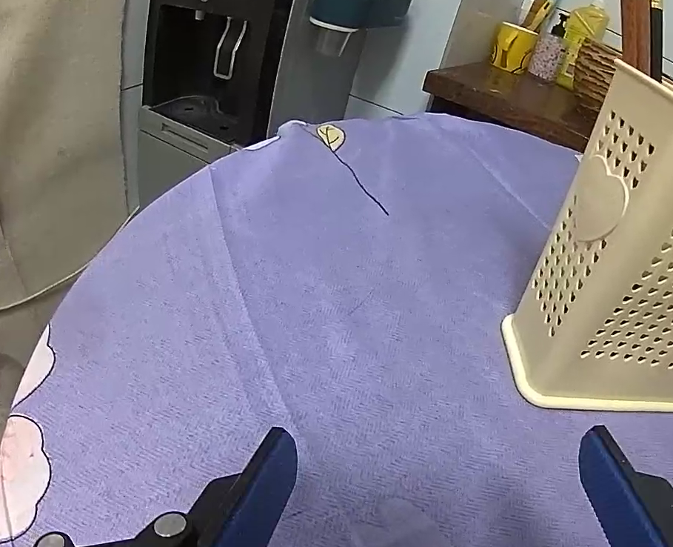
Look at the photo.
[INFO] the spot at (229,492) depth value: 0.087 meters
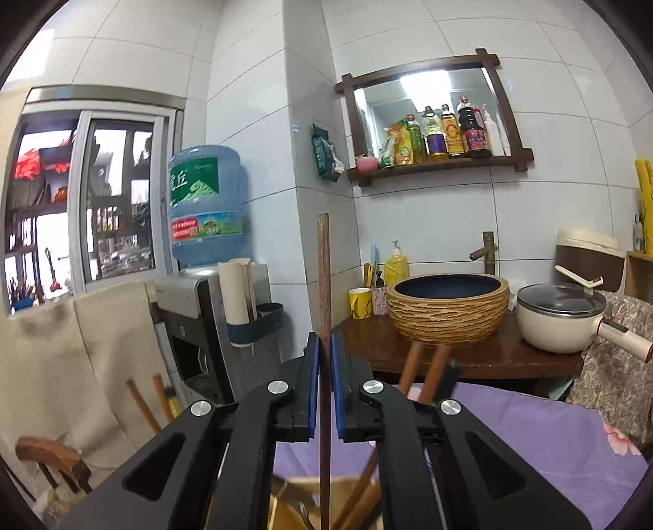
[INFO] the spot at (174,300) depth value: 0.672 meters
